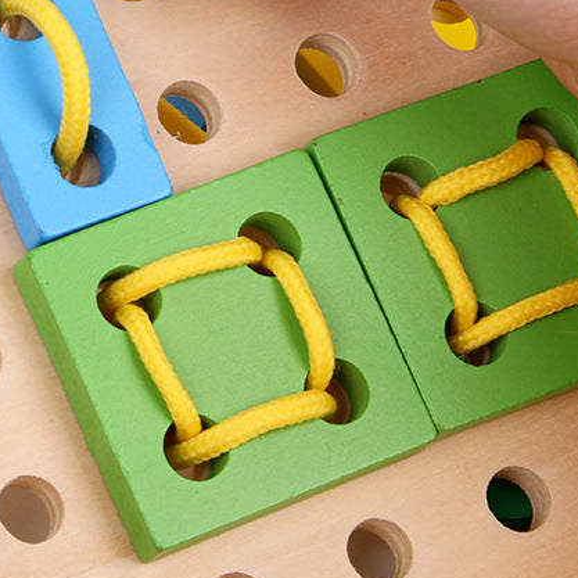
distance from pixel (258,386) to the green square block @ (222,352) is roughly 0.9 centimeters
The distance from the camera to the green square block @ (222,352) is 36.2 centimeters.
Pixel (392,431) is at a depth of 36.4 centimeters.
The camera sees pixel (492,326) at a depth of 37.0 centimeters.
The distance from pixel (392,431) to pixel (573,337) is 4.1 centimeters.
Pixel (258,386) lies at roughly 36.2 centimeters from the camera.
